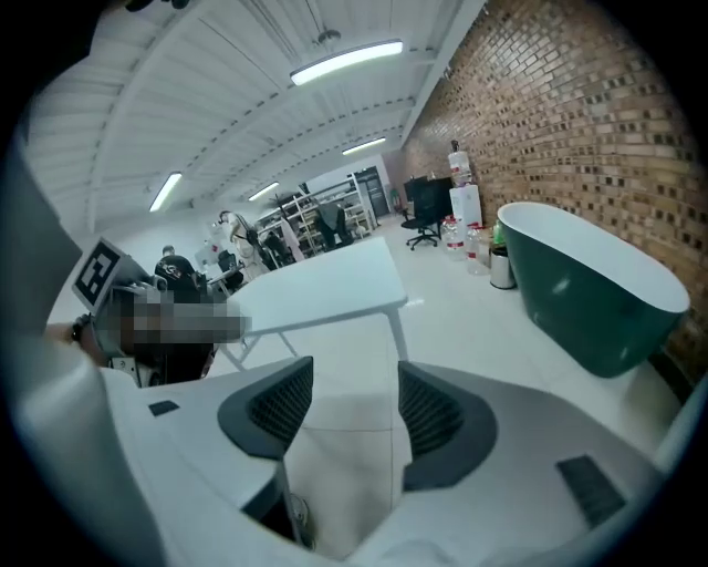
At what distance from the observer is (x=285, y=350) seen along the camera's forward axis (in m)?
1.370

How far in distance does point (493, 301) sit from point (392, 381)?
0.966 meters

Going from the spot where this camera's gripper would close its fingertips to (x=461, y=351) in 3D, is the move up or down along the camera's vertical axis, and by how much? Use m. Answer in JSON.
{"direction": "down", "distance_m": 0.366}

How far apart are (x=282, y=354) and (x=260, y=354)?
292 millimetres

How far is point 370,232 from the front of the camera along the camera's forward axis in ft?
16.025

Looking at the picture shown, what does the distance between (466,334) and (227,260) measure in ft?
13.662

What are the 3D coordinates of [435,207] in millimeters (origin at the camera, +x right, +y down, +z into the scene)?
(1248, -1139, 2351)

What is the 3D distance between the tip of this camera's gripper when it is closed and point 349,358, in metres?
1.088

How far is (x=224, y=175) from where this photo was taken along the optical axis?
9.252 feet

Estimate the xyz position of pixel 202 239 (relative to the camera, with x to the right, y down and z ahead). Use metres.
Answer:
(-3.712, -0.974, 3.118)

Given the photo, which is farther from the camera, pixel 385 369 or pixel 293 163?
pixel 293 163

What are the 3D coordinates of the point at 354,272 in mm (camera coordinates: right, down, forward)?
(-4, -20, 483)

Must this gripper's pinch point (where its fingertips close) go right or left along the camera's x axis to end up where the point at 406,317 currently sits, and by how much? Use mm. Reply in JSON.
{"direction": "right", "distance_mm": 411}

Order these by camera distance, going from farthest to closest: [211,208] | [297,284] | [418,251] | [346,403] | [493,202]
[211,208], [418,251], [493,202], [346,403], [297,284]

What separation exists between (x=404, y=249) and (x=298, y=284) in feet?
8.254

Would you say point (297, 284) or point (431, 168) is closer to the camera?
point (297, 284)

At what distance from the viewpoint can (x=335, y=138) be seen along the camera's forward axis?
3379 mm

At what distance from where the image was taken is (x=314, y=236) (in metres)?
5.092

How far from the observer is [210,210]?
10.972ft

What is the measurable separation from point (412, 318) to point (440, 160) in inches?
111.47

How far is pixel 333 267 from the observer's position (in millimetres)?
605

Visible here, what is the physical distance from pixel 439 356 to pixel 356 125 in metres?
4.505

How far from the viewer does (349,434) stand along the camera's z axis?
61.7 centimetres

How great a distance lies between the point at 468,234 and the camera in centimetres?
139.9

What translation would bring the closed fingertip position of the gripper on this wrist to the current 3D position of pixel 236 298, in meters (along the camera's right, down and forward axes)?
(-0.578, 0.038, 0.598)

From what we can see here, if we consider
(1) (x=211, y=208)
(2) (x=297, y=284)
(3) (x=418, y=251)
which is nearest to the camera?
(2) (x=297, y=284)
